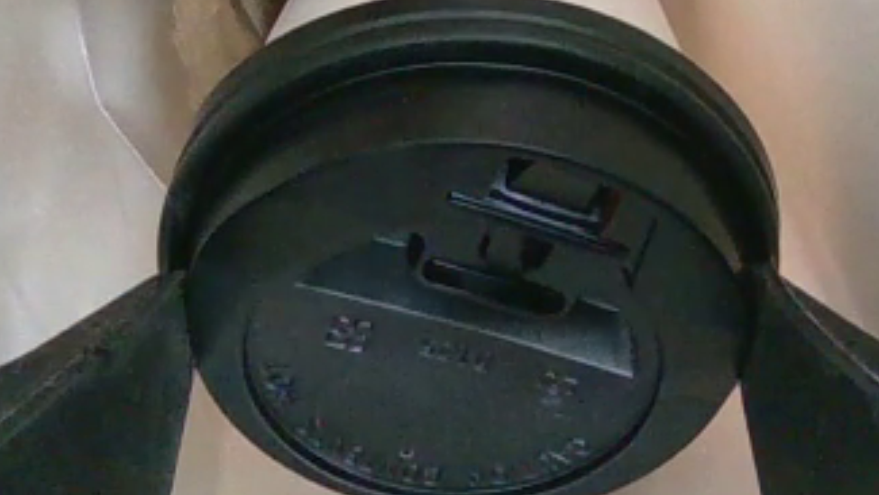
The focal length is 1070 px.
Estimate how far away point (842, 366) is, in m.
0.106
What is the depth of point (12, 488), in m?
0.088
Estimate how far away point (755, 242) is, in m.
0.140
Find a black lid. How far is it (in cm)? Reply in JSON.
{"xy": [469, 215], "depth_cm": 12.8}
